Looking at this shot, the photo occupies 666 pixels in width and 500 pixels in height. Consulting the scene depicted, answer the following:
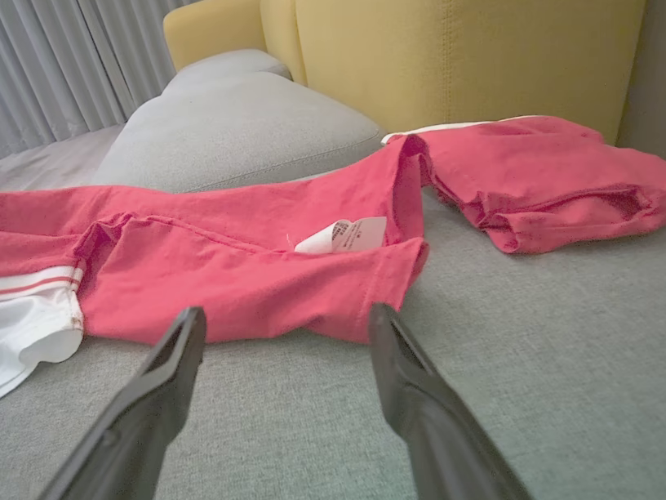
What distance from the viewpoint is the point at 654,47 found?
0.59 m

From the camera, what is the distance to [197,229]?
26.9cm

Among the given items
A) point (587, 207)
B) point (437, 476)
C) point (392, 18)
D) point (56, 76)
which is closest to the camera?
point (437, 476)

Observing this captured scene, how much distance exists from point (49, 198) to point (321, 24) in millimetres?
1015

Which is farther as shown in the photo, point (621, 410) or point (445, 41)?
point (445, 41)

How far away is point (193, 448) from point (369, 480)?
0.08m

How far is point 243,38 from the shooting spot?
2504 millimetres

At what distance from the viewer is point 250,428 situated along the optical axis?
0.17 meters

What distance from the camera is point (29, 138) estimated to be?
3180 millimetres

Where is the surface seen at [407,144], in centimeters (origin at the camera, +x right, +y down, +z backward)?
(4.8, -6.9, -28.0)

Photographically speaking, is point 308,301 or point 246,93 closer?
point 308,301

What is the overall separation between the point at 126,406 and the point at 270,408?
11.8 cm

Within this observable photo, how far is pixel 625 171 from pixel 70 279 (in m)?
0.36

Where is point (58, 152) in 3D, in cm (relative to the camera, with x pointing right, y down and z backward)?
(-203.2, -73.5, -280.9)

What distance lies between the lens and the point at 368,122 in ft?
2.34

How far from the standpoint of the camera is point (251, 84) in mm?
1099

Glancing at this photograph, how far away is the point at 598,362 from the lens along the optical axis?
18.6 cm

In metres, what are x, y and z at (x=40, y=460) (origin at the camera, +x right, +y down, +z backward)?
(-0.136, 0.098, -0.163)

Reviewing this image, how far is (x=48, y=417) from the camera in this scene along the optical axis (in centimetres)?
18.3

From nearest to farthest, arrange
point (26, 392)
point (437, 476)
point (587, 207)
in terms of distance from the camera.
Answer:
point (437, 476) → point (26, 392) → point (587, 207)

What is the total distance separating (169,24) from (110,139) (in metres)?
0.92

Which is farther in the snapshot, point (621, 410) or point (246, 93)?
point (246, 93)

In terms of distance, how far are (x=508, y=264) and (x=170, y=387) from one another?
0.22 meters
